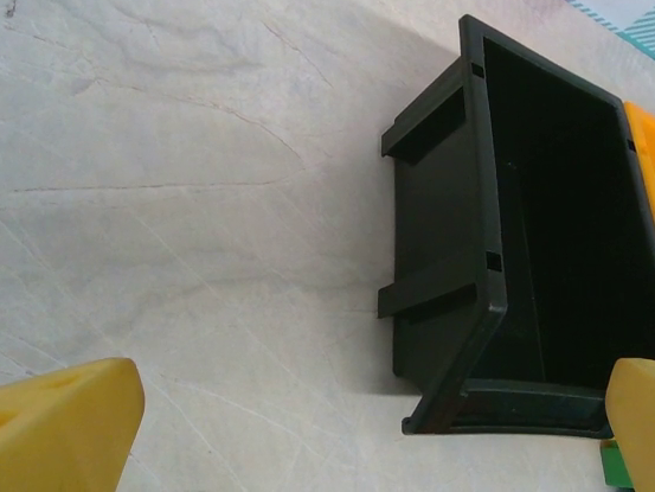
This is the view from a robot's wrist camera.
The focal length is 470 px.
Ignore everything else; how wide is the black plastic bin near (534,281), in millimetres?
126 mm
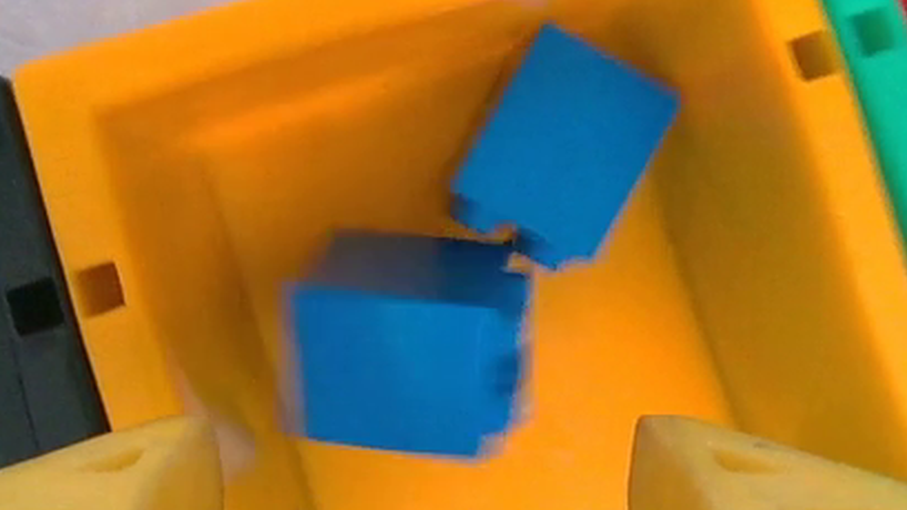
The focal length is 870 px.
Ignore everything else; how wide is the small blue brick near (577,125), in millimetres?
31 mm
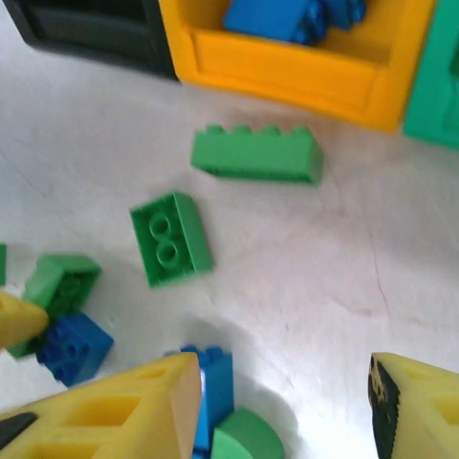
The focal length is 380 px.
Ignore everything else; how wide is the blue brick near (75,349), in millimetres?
39 mm
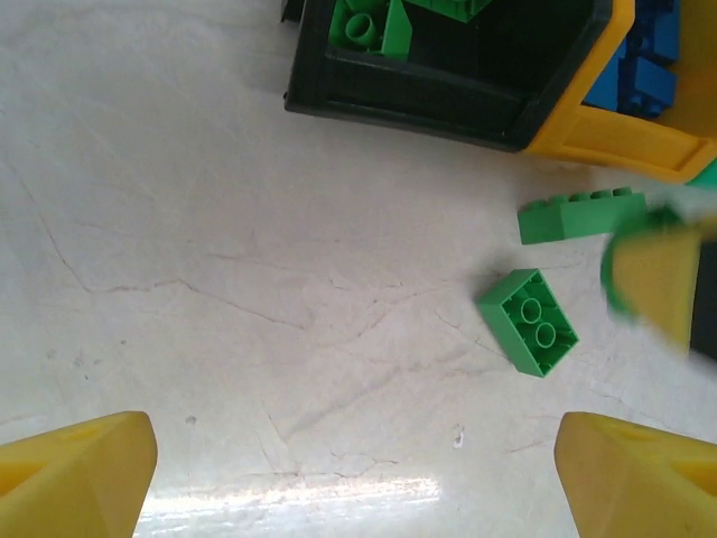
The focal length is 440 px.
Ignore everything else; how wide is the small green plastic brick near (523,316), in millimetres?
36 mm
